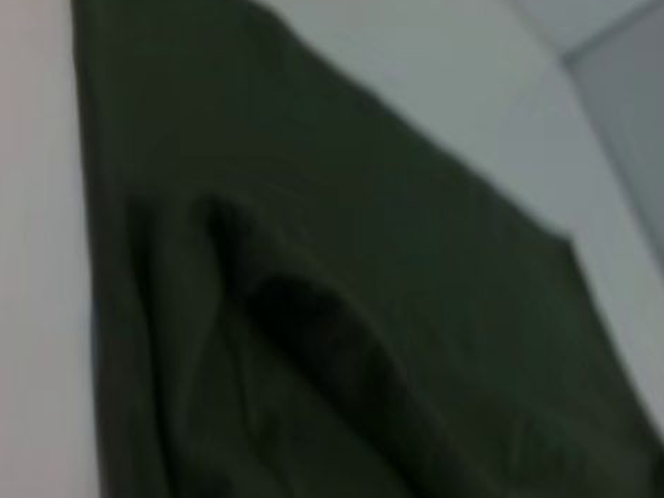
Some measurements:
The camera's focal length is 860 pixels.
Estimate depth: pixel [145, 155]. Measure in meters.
around 0.311 meters
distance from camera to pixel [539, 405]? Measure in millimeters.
around 490 millimeters
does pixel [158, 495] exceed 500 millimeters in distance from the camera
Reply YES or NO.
NO
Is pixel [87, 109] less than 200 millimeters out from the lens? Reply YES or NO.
NO
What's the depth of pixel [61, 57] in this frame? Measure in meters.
around 0.310 meters
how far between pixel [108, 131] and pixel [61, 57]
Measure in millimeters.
around 33 millimeters
